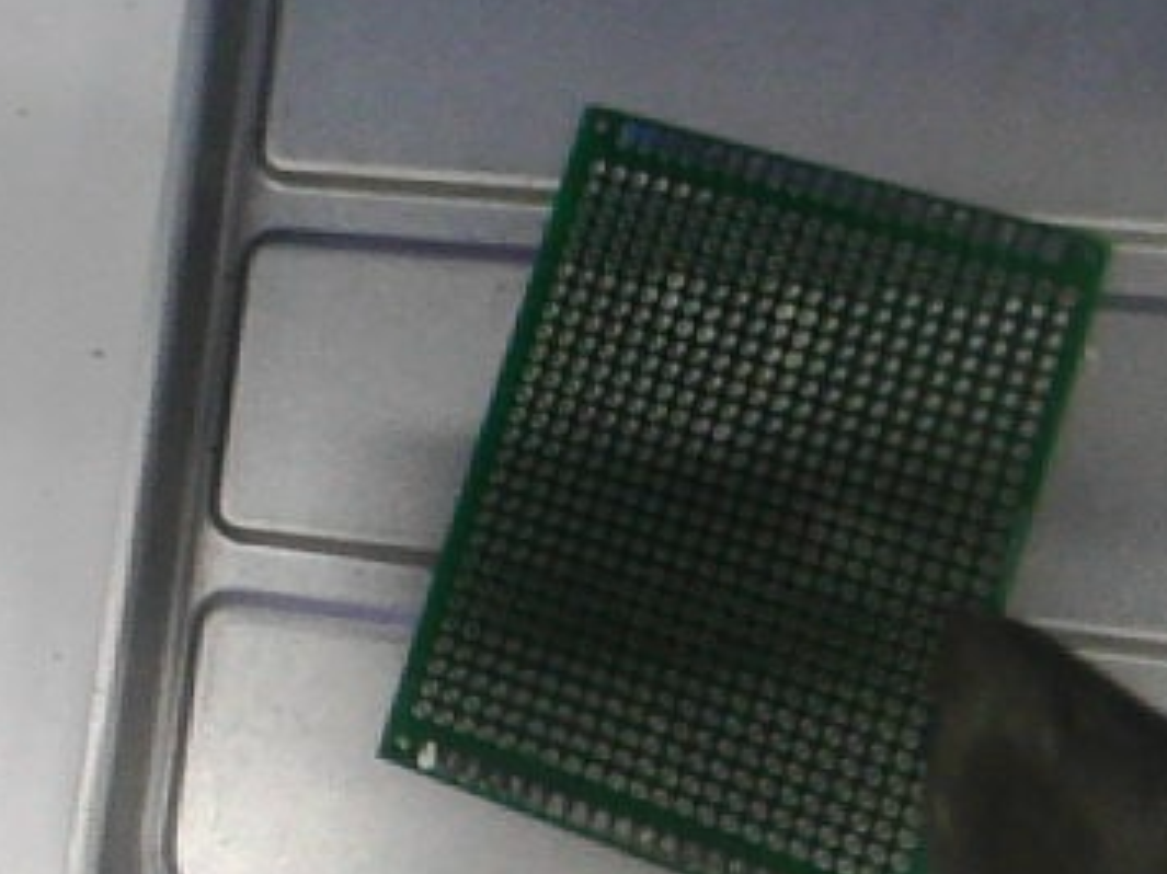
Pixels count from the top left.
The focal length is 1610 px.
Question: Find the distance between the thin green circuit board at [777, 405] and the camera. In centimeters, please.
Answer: 18.6 centimeters.

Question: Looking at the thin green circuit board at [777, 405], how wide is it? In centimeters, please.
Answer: 6.0 centimeters.

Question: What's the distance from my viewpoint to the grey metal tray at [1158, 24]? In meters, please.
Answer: 0.185 meters.

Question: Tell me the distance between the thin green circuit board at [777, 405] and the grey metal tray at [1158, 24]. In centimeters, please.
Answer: 6.1 centimeters.

